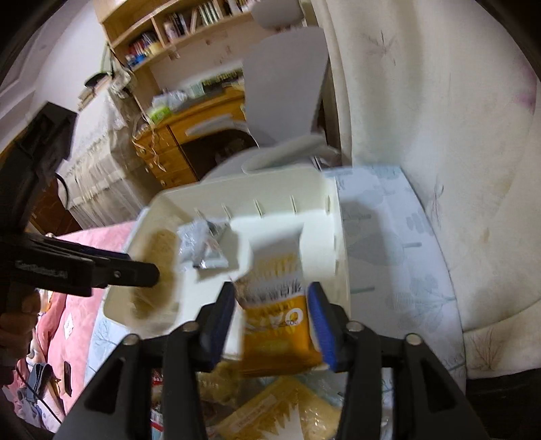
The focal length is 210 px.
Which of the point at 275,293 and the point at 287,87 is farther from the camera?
the point at 287,87

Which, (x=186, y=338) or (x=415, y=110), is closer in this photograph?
(x=186, y=338)

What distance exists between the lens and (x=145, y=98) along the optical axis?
1.058 meters

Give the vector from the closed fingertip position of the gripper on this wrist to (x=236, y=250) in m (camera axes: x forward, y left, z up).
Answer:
(0.193, 0.056, 0.008)

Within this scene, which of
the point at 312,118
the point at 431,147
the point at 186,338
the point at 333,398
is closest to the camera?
the point at 186,338

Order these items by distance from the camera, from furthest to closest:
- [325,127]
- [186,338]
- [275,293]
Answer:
[325,127], [275,293], [186,338]

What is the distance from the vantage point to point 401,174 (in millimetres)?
335

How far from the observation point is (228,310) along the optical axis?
0.098m

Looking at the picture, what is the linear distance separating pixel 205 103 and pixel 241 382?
1.149m

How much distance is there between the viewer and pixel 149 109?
1.011m

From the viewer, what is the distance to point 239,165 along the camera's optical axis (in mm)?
844

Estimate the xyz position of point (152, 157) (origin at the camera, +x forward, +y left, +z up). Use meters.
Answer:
(1.120, 0.771, 0.490)

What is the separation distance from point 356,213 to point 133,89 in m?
1.553

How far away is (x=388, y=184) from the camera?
0.328m

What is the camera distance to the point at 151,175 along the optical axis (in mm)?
1307

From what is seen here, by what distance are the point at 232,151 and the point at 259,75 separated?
863 mm

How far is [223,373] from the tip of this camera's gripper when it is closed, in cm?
13.9

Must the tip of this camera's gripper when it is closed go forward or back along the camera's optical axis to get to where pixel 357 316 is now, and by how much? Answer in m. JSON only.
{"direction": "forward", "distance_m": 0.086}

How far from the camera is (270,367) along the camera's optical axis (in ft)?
0.289

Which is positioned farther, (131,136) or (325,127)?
(131,136)

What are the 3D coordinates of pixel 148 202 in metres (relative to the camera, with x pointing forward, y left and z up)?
(1.336, 0.908, 0.224)

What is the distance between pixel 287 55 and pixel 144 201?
4.344 ft

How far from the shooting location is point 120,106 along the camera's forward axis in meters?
0.931

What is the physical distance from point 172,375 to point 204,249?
0.248 m

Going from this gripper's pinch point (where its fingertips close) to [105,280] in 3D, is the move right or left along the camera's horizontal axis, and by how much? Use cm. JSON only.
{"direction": "left", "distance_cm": 9.2}

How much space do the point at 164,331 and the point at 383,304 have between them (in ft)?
0.973

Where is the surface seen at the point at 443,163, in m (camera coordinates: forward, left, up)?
(0.193, -0.229, 0.093)
